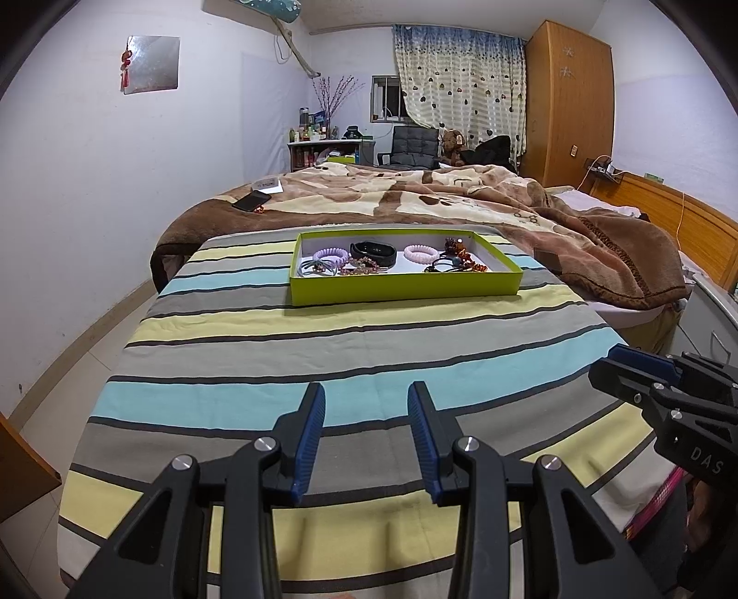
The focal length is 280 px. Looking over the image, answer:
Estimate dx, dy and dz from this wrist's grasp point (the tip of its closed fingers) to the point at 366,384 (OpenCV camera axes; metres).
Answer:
(0.002, 0.017, 0.081)

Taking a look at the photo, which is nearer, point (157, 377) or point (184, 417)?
point (184, 417)

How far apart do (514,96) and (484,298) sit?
272.6cm

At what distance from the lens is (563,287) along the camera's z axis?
34.1 cm

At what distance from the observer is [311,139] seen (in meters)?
2.312

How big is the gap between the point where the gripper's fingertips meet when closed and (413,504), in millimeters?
74

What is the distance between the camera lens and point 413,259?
38.6 centimetres

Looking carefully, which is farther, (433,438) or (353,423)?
(353,423)

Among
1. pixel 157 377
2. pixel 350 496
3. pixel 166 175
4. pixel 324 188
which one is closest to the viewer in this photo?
pixel 350 496

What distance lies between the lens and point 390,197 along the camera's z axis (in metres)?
0.960

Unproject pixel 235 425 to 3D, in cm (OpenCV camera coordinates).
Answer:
(-9.0, 7.6, 17.3)

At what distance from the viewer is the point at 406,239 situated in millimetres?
423

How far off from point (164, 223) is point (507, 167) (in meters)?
2.702

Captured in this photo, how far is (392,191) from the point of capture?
972 mm

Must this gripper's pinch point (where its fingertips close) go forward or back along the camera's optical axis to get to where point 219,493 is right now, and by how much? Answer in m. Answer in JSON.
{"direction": "back", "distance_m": 0.069}

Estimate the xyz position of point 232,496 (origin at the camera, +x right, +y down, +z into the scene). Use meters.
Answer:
(-0.032, 0.044, 0.053)

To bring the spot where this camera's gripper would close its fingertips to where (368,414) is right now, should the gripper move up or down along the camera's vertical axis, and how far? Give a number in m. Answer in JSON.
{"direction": "down", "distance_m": 0.033}

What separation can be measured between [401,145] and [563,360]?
8.737ft

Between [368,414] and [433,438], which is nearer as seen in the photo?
[433,438]

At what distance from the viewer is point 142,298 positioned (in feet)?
4.032

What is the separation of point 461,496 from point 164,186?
1.804 meters

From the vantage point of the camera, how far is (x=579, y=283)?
1.782 feet

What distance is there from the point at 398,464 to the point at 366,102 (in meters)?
3.068

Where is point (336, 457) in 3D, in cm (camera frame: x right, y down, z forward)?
(-1.8, 8.7, 15.9)

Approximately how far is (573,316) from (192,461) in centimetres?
38.6

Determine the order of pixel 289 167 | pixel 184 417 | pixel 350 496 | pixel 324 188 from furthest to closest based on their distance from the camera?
pixel 289 167, pixel 324 188, pixel 184 417, pixel 350 496

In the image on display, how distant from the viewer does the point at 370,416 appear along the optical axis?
0.611 feet
